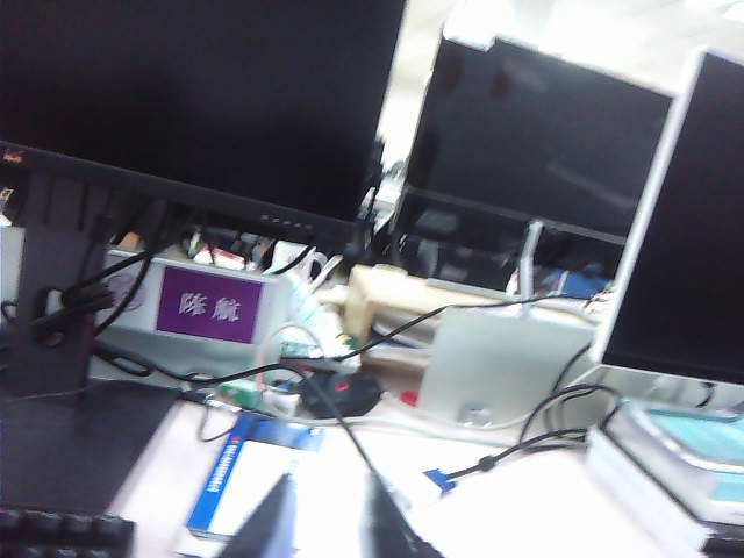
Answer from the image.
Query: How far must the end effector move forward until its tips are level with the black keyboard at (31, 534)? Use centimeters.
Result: Approximately 15.8 centimeters.
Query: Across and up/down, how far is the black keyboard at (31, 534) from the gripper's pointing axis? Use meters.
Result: Left 0.225 meters and down 0.238 meters.
